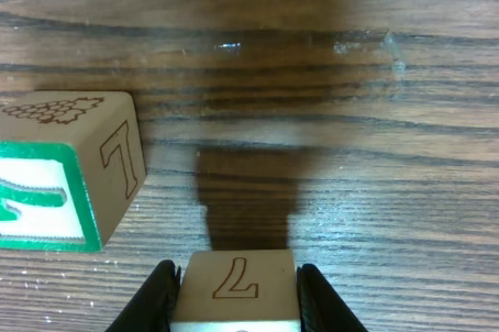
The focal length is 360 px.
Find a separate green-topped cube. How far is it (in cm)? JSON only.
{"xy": [46, 158], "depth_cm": 7.2}
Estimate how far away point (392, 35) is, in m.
0.08
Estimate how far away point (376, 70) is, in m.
0.09
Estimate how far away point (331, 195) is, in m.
0.11
